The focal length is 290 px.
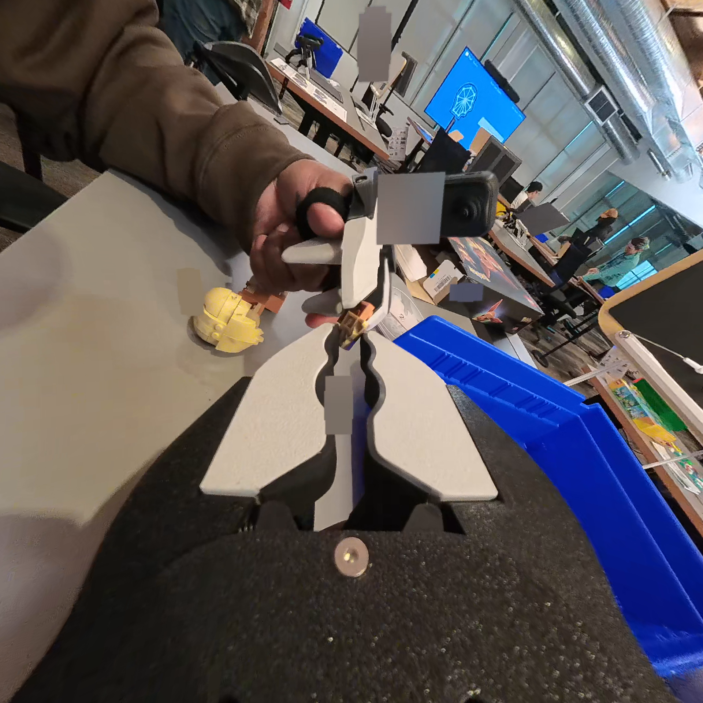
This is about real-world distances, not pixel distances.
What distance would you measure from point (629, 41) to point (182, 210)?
606.6cm

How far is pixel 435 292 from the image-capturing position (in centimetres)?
52.3

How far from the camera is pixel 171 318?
23.0cm

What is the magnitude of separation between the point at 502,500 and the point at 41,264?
0.961 ft

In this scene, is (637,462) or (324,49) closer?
(637,462)

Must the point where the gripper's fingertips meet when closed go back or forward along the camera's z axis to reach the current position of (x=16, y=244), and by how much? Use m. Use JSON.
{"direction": "forward", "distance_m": 0.054}

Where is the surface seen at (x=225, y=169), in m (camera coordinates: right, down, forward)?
(-0.108, -0.157, 0.253)

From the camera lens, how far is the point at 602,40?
3742 millimetres

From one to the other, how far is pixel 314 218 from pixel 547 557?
0.176 m

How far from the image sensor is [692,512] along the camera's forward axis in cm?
107.6

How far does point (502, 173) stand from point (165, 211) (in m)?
2.051

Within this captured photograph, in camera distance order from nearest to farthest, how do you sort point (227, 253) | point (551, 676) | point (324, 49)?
point (551, 676)
point (227, 253)
point (324, 49)

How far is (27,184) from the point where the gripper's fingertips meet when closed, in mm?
441

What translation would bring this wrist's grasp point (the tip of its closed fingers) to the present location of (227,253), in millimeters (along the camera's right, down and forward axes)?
(-130, -94, 165)

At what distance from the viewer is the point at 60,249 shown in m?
0.213

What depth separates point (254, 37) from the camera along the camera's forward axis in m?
2.104

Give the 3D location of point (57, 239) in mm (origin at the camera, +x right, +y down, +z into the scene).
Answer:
(-216, -82, 216)

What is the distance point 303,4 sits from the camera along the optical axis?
4.100m

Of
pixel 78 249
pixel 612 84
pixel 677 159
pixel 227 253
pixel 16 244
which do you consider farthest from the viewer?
pixel 677 159

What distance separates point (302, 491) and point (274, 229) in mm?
228

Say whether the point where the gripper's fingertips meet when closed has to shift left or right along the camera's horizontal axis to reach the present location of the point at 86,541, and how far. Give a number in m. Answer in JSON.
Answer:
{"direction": "left", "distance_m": 0.123}

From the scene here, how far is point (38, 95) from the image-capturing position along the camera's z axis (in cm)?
24.1

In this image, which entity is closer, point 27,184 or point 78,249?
point 78,249

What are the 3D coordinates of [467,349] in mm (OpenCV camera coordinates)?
(110, -2, 278)

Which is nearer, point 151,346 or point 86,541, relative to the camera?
point 86,541

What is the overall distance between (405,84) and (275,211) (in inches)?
155.64

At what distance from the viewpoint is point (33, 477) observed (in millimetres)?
140
